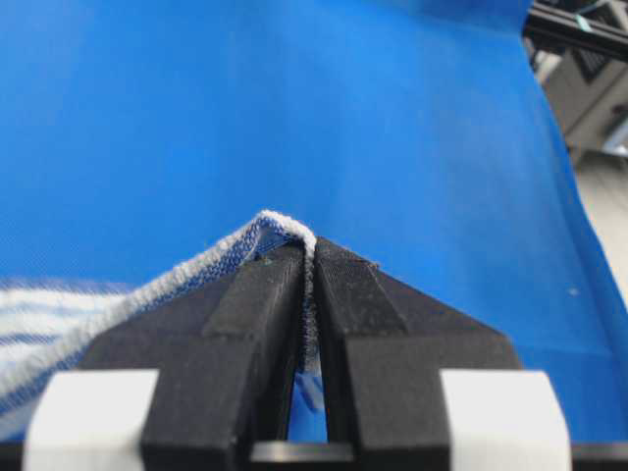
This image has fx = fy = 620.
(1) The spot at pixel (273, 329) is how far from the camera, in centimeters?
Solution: I'd estimate 10.6 cm.
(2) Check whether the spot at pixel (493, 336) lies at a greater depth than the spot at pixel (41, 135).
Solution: No.
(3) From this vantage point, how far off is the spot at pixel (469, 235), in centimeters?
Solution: I'd estimate 37.1 cm.
